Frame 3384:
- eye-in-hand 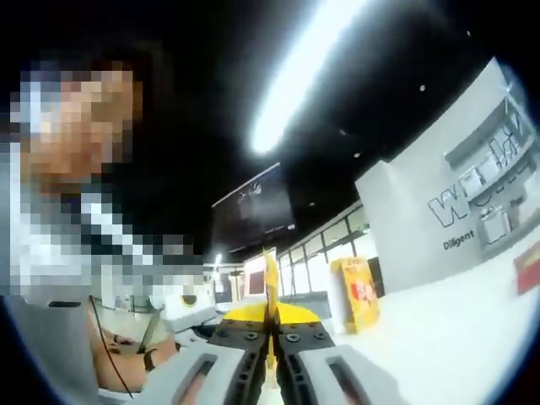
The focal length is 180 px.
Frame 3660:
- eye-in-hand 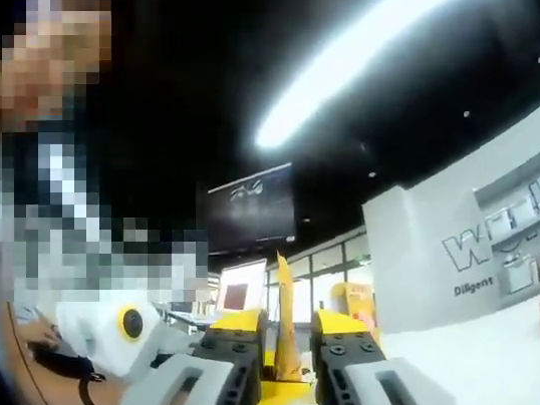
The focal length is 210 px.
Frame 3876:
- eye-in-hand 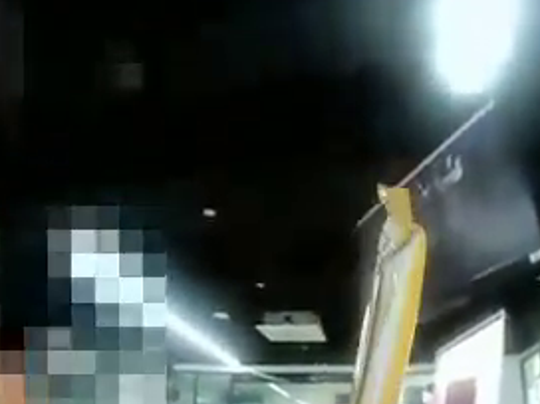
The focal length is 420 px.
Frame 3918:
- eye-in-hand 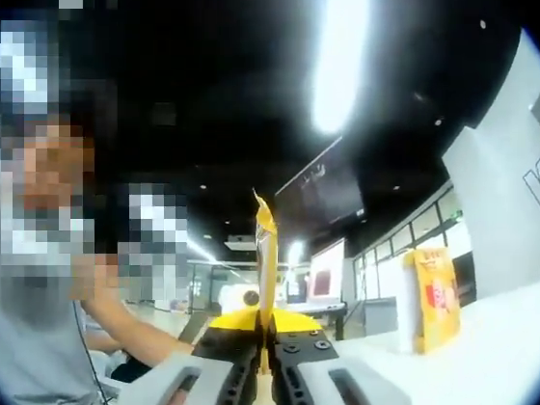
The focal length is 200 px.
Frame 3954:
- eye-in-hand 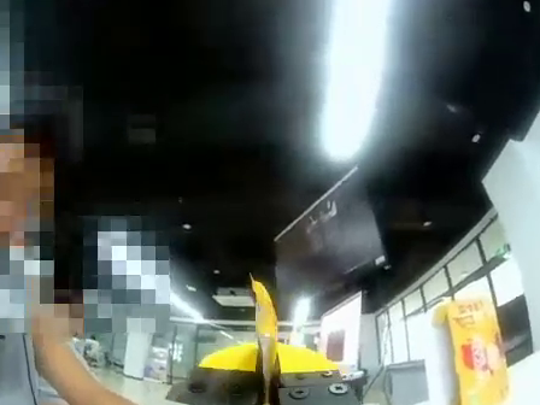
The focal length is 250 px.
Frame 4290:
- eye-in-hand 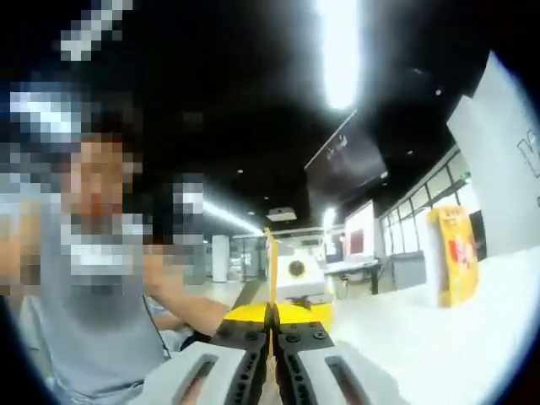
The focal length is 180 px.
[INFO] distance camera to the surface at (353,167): 2.3 feet
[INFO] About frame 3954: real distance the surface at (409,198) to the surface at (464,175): 2.6 feet
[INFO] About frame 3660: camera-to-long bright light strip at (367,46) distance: 3.9 feet
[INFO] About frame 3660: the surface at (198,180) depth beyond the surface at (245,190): 5.8 feet
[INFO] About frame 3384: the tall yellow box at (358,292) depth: 1.5 feet
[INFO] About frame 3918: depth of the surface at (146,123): 6.4 feet
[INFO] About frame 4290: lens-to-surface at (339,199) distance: 2.7 feet
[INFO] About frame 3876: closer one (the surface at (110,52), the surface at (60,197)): the surface at (110,52)
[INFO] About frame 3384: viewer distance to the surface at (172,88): 4.2 feet
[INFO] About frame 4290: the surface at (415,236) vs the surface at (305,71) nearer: the surface at (305,71)
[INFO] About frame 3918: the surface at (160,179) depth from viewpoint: 9.1 feet
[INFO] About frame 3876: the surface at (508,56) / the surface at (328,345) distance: 12.6 feet
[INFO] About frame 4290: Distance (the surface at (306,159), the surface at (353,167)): 7.1 feet
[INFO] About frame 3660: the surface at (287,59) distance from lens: 5.1 feet
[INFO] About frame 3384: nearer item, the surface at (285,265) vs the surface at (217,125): the surface at (217,125)
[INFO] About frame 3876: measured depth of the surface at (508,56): 6.2 feet
